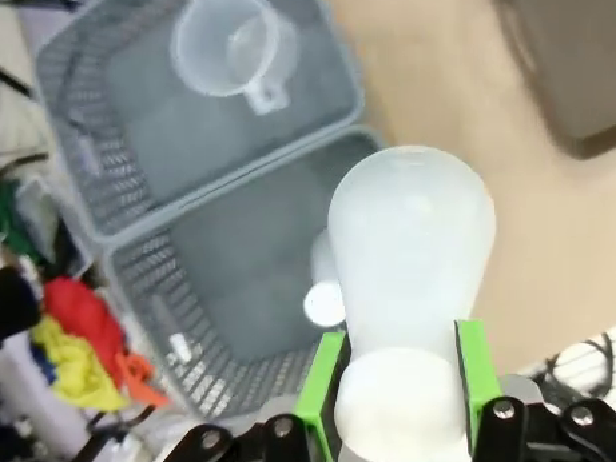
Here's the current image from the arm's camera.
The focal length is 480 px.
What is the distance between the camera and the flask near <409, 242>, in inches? About 6.8 inches
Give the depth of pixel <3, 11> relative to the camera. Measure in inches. About 61.8 inches
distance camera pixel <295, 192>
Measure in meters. About 0.542 meters
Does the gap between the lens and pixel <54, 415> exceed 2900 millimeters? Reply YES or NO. NO
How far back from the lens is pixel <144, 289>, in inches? About 20.2 inches
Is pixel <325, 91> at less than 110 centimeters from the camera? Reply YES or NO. YES
